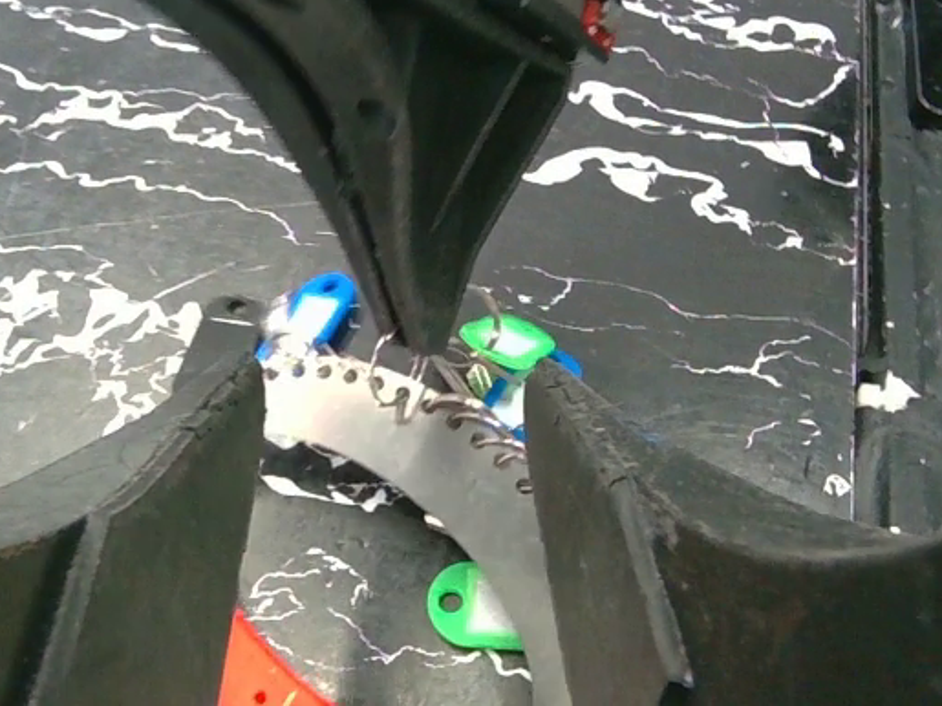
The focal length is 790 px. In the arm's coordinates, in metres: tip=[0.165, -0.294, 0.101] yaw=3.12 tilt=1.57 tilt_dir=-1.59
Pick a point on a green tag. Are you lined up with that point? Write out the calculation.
Green tag: at (469, 619)
Going straight down, the gripper lands at: (415, 545)
Gap right in the picture ≈ 0.014 m
Gap up in the picture ≈ -0.022 m
Picture right, in the arm's axes = (cos(yaw), sin(yaw)) = (cos(3.12), sin(3.12)) = (-1.000, 0.022)
Picture up, in the arm's axes = (-sin(yaw), cos(yaw)) = (-0.022, -1.000)
Move = gap right × picture right + gap up × picture up = 0.014 × (-1.000, 0.022) + (-0.022) × (-0.022, -1.000) = (-0.014, 0.022) m
Goal = tip + move = (0.165, -0.294) + (-0.014, 0.022) = (0.151, -0.272) m
Distance to move = √((-0.014)² + 0.022²) = 0.026 m
Lined up (within 0.02 m)? 0.026 ≥ 0.02, so no
